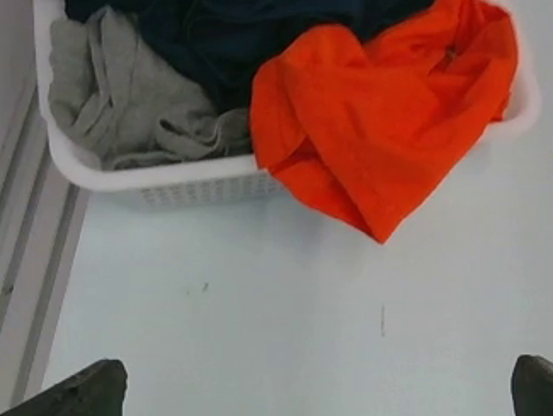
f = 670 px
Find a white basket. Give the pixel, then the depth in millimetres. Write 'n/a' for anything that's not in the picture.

[165, 179], 441 mm

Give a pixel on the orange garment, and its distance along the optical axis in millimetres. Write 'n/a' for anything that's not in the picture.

[373, 108], 402 mm

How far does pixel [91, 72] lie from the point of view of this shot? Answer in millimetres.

463 mm

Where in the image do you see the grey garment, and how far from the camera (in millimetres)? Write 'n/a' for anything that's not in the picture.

[126, 89], 455 mm

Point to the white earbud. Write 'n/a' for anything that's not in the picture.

n/a

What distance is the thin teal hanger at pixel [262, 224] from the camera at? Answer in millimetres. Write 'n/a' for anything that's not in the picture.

n/a

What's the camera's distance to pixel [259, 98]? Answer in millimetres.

422 mm

